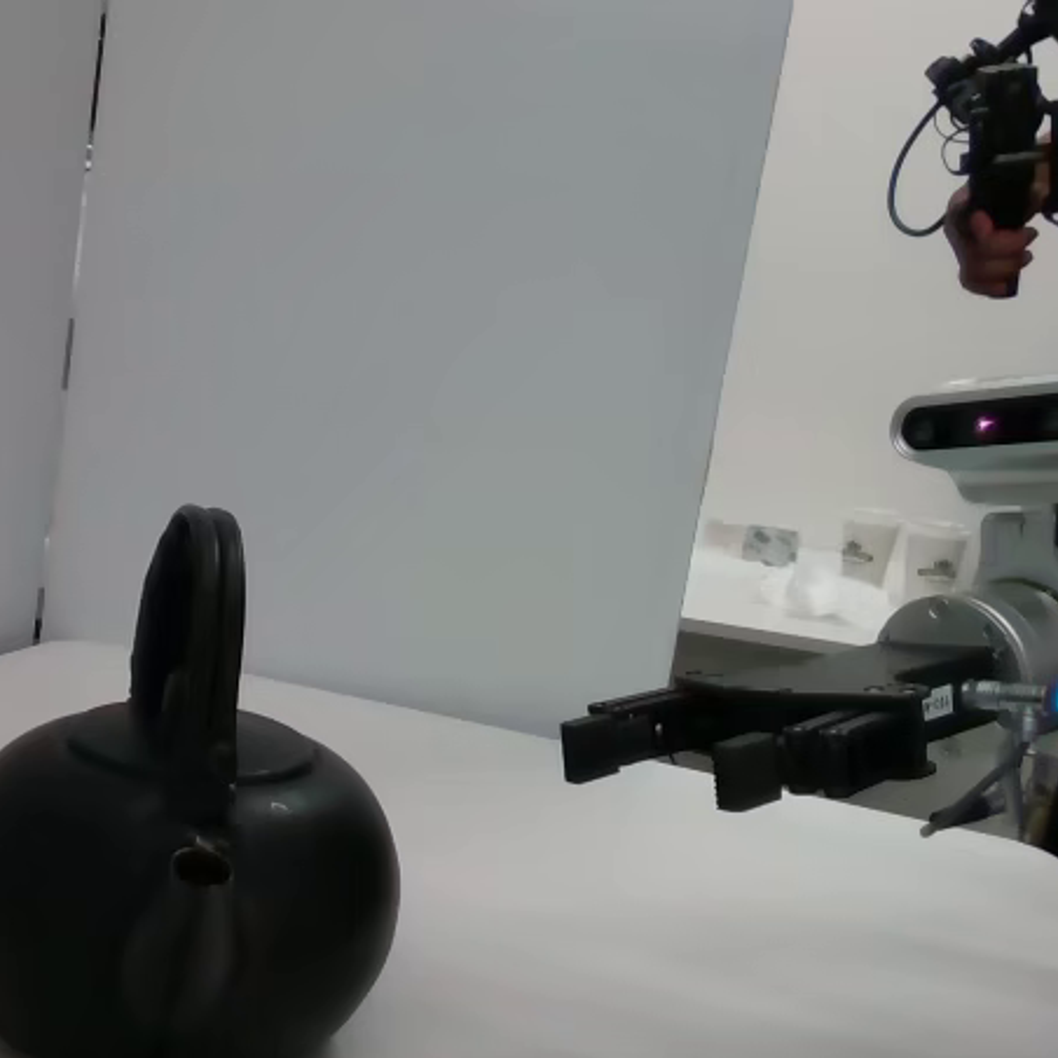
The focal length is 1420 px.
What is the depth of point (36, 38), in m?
0.811
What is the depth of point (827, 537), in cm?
215.6
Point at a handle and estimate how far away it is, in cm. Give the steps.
Position in the image: (193, 614)
Edge pixels: (178, 795), (196, 505)
Span in pixels = sqrt((196 - 178)^2 + (795 - 505)^2) = 291 px
Real span: about 8.3 cm
Distance from the camera = focal length * real span / span in pixels = 1420 * 8.3 / 291 = 40.5 cm
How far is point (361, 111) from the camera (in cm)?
85.4
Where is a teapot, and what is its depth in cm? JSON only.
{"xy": [129, 949], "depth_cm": 35.7}
